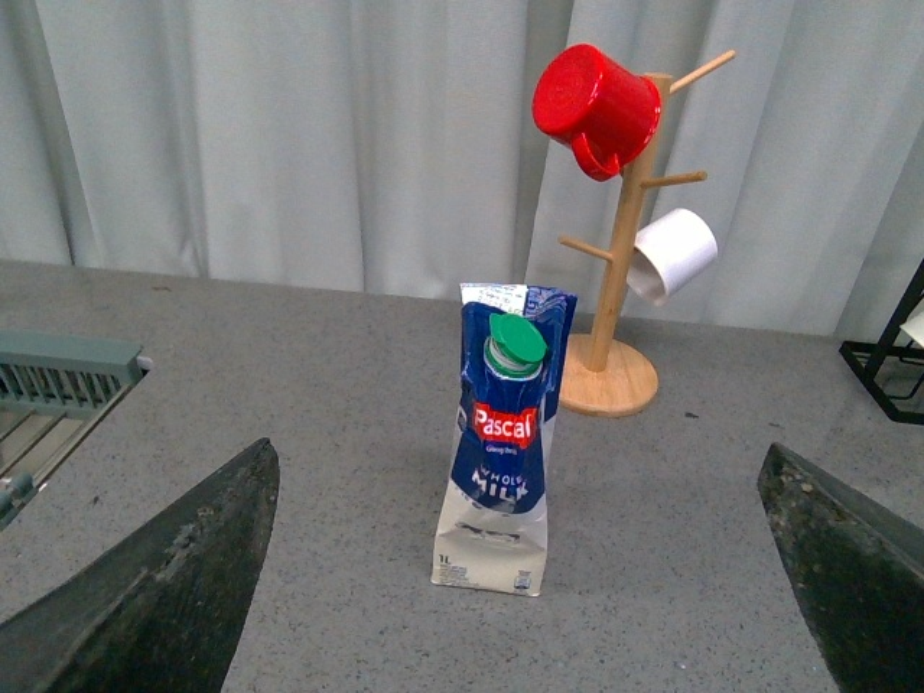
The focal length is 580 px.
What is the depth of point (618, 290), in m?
0.540
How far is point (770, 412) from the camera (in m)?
0.580
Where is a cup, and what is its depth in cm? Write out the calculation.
Location: (674, 246)
Endpoints: (629, 286), (704, 222)
Size in the image = sqrt((704 - 629)**2 + (286 - 222)**2) = 99 px
Real size ~ 8.8 cm
Distance = focal length * real size / size in the image = 580 * 8.8 / 99 = 51.6 cm
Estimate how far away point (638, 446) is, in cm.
52.4
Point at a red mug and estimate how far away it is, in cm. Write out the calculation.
Location: (595, 107)
Endpoints: (552, 62), (642, 150)
Size in the image = sqrt((642 - 552)**2 + (150 - 62)**2) = 126 px
Real size ~ 9.3 cm
Distance = focal length * real size / size in the image = 580 * 9.3 / 126 = 42.8 cm
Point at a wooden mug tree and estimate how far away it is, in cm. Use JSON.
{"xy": [611, 381], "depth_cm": 58.4}
